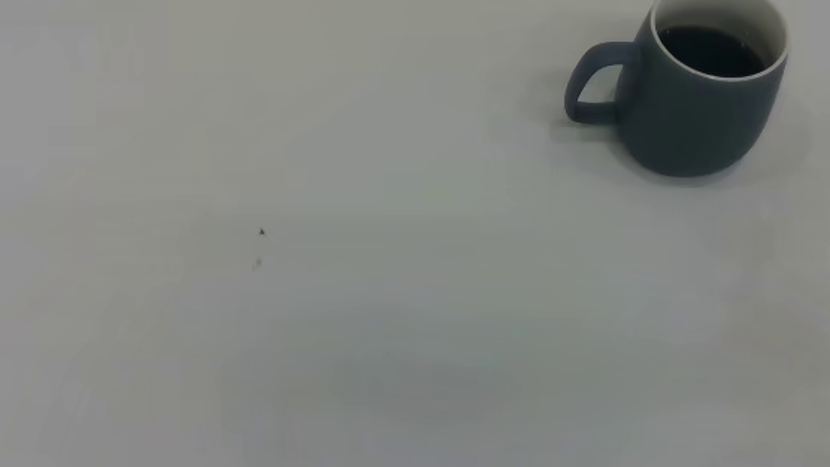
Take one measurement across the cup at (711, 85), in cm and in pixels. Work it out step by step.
Actual span ~ 9.1 cm
Edge pixels: (635, 37), (765, 120)
Span in the image = sqrt((765 - 635)**2 + (120 - 37)**2) = 154 px
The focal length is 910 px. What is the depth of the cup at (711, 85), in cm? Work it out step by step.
Depth = focal length * actual span / span in the image = 910 * 9.1 / 154 = 53.8 cm
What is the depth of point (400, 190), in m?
0.564
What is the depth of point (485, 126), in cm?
59.0
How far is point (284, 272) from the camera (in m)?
0.533
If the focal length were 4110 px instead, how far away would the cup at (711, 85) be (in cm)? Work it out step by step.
Depth = focal length * actual span / span in the image = 4110 * 9.1 / 154 = 242.9 cm
